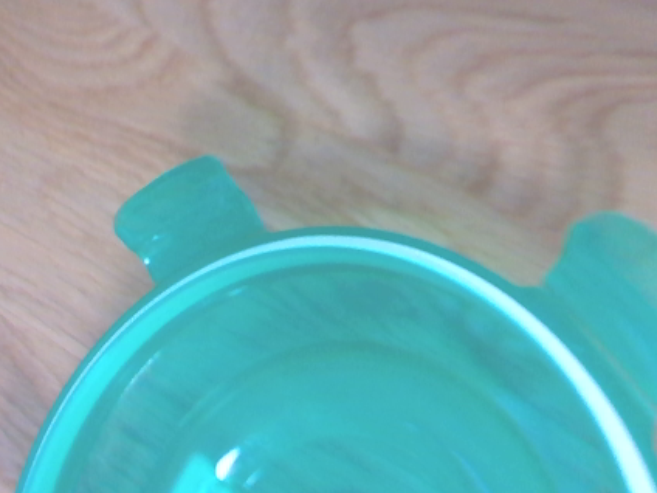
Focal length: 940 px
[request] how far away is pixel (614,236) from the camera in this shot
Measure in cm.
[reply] 20.8
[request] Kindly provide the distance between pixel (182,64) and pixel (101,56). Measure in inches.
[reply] 1.4
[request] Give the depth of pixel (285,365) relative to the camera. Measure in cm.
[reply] 23.6
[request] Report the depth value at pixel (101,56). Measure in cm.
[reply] 31.3
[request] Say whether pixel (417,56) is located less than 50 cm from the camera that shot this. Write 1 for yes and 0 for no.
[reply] 1
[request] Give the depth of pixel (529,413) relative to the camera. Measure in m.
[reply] 0.207
